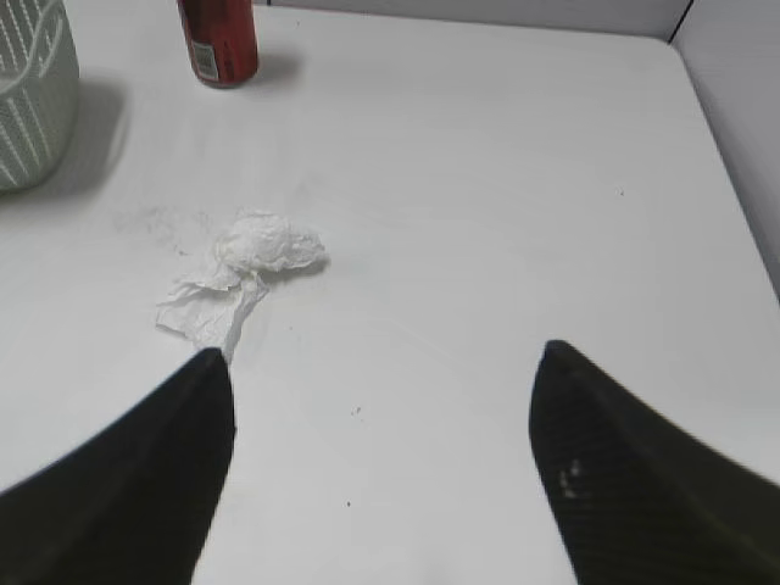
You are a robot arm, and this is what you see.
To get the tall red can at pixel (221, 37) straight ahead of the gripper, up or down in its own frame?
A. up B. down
A
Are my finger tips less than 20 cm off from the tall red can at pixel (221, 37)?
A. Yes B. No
B
